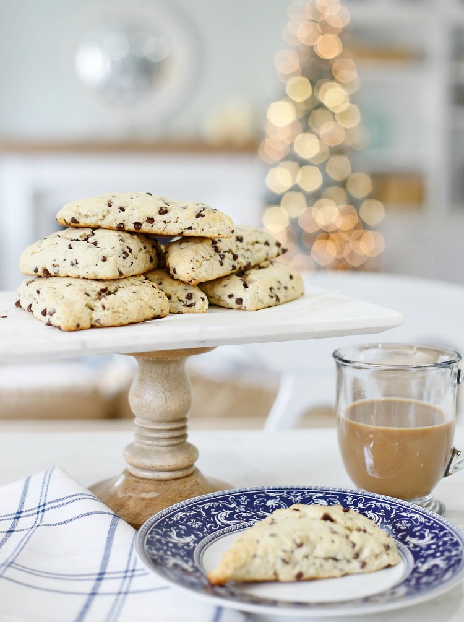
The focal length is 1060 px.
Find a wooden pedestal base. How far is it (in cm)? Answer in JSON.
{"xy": [158, 442], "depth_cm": 78.2}
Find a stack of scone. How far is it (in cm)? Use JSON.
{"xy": [148, 270], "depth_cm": 75.1}
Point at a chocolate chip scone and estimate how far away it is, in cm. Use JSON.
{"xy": [307, 546], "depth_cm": 62.3}
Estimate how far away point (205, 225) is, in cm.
71.9
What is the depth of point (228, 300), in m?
0.747
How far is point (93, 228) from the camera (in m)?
0.733
